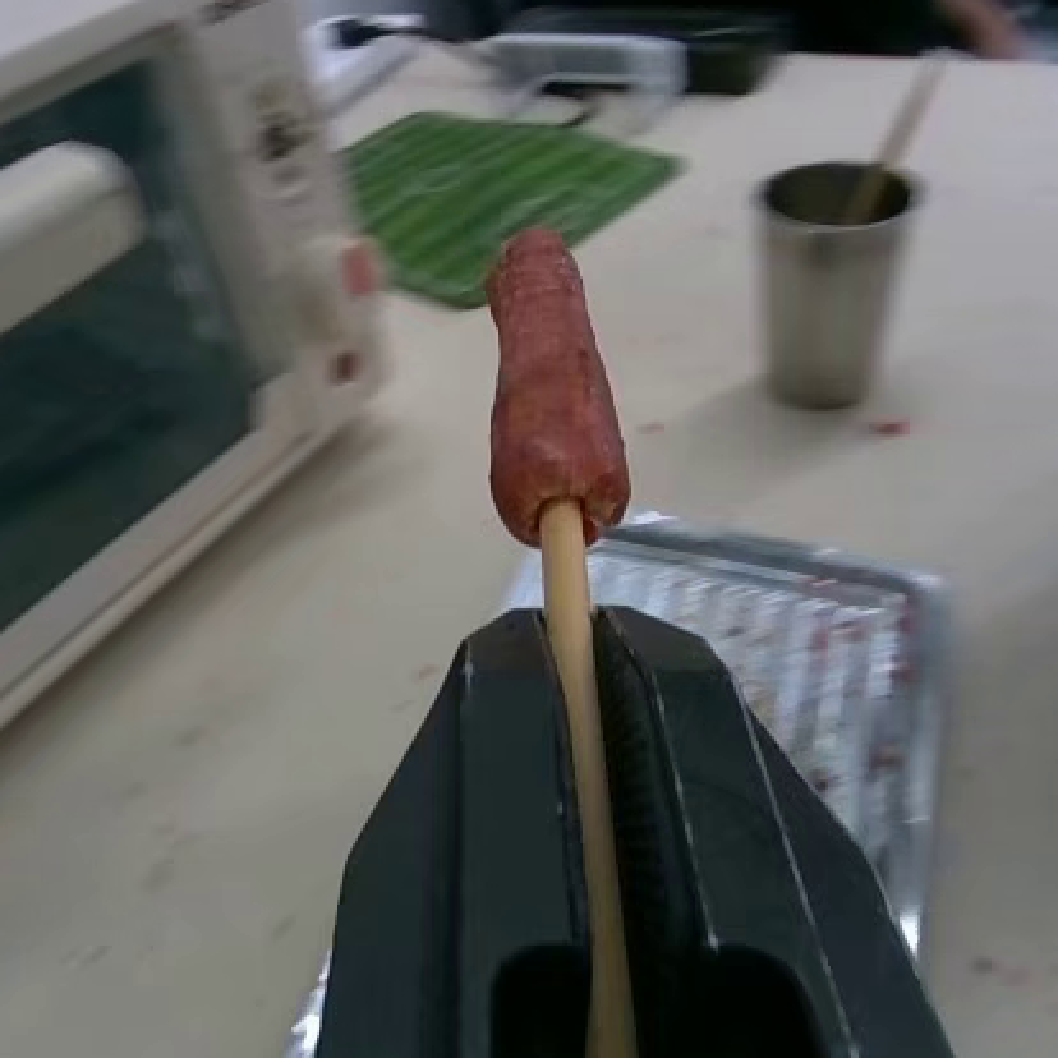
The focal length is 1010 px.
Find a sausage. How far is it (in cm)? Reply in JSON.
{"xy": [555, 430], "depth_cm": 12.0}
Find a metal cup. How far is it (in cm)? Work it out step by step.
Location: (826, 269)
Edge pixels: (786, 403), (845, 165)
Size in pixels = sqrt((845 - 786)^2 + (403 - 165)^2) = 245 px
Actual size ≈ 9.5 cm
Distance = focal length * actual size / size in pixels = 1010 * 9.5 / 245 = 39.2 cm
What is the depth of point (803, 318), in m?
0.383
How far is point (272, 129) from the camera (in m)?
0.333
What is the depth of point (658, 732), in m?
0.073
